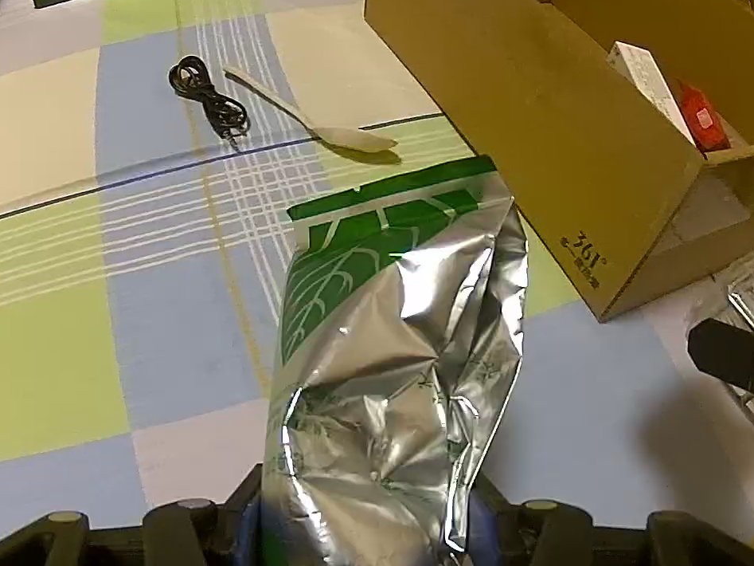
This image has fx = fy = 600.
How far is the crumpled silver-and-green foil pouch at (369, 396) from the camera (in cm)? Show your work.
Physical size ~ 5.3 cm
Edge pixels: (272, 386), (503, 410)
Size in pixels = sqrt((503 - 272)**2 + (410 - 386)**2) = 232 px
Distance from the camera = focal length * physical size / size in pixels = 600 * 5.3 / 232 = 13.7 cm
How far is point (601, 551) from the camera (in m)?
0.09
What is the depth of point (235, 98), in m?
0.39
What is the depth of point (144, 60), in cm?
41.2
